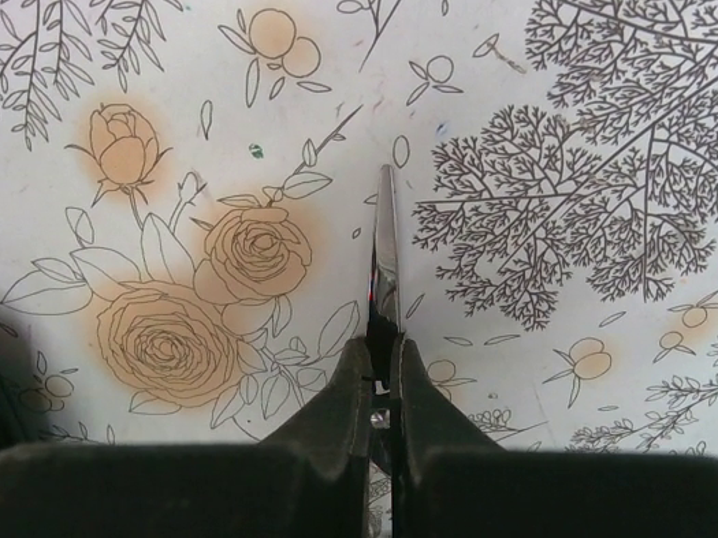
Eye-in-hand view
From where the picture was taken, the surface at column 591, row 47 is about 114 millimeters away.
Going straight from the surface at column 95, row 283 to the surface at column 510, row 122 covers 113 millimeters.
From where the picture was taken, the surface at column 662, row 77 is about 116 millimeters away.
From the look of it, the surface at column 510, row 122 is 122 millimeters from the camera.
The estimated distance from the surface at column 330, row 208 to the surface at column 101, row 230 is 58 millimeters.
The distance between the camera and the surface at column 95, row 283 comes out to 145 millimeters.
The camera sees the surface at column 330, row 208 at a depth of 133 millimeters.
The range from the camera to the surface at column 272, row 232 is 137 millimeters.
